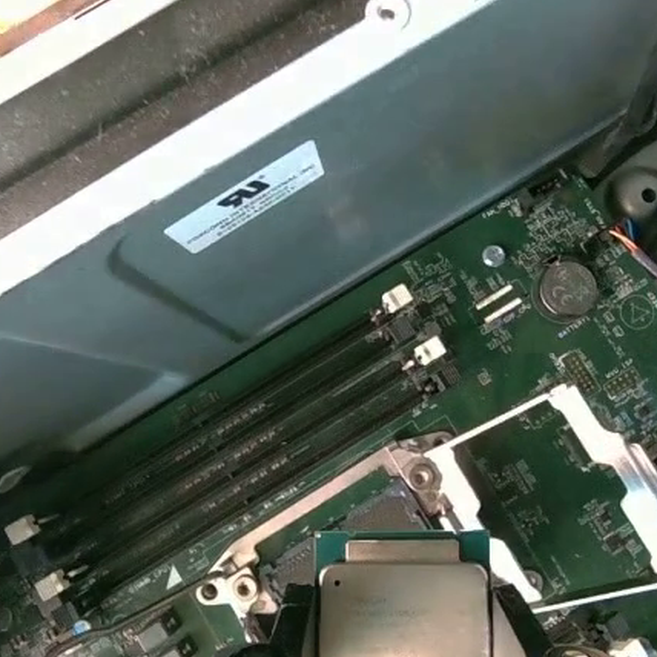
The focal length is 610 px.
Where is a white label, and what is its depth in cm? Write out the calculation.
Pixel: (297, 169)
Edges: (178, 242), (318, 156)
Size in the image = sqrt((318 - 178)**2 + (242 - 156)**2) = 164 px
Actual size ~ 3.0 cm
Depth = focal length * actual size / size in the image = 610 * 3.0 / 164 = 11.2 cm
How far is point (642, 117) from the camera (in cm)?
17.3
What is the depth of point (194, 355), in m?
0.185
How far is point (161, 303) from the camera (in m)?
0.132
